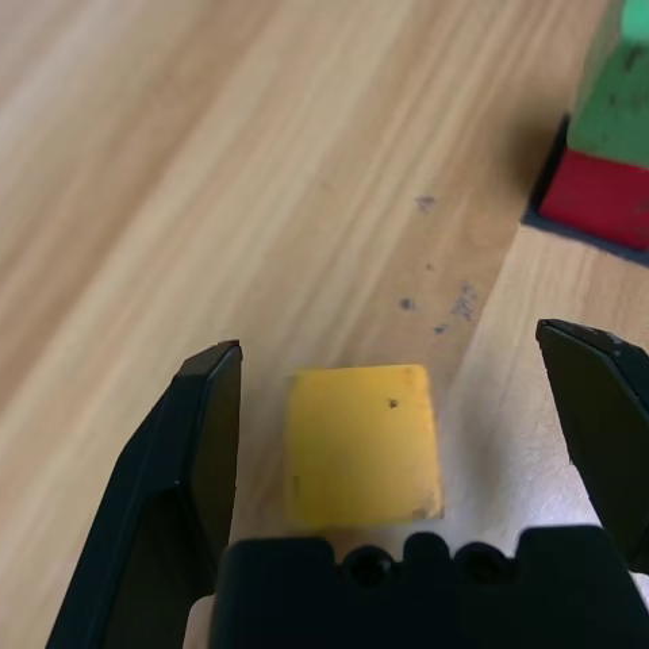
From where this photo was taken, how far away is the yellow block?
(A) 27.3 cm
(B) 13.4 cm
(B)

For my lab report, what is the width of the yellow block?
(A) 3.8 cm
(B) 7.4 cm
(A)

